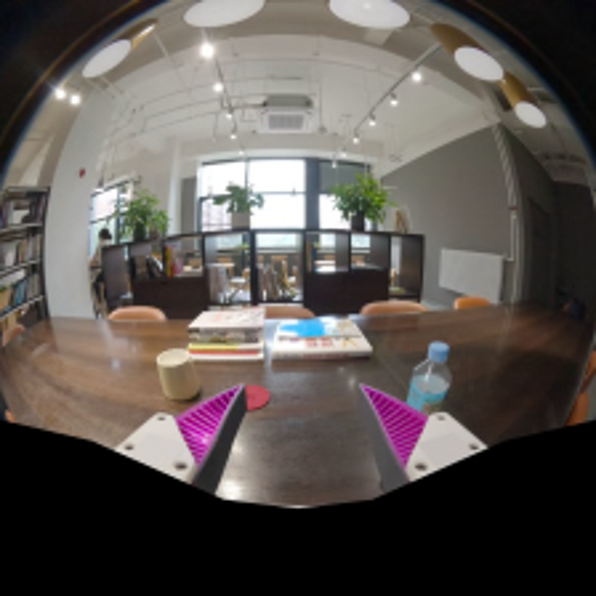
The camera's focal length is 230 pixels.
| camera depth of the dark wooden table at pixel (299, 395) | 46.5 cm. |
| farther item, the point at (355, 118) vs the small pale cup at pixel (176, 373) | The point at (355, 118). |
| the flat book at pixel (320, 339) camera depth | 68.6 cm. |
